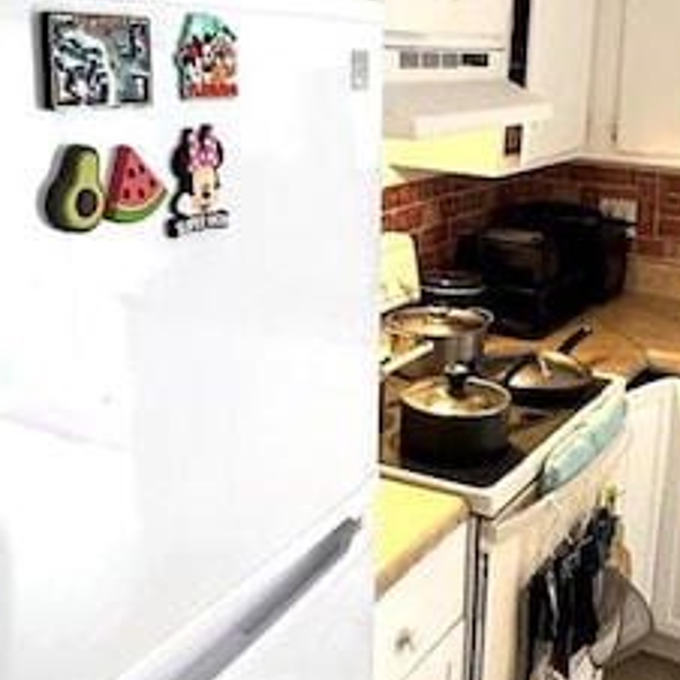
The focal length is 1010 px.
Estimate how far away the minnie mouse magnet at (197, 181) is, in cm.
76.9
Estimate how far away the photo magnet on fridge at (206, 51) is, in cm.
77.8
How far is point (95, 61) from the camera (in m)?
0.665
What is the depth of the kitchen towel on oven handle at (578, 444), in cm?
197.8
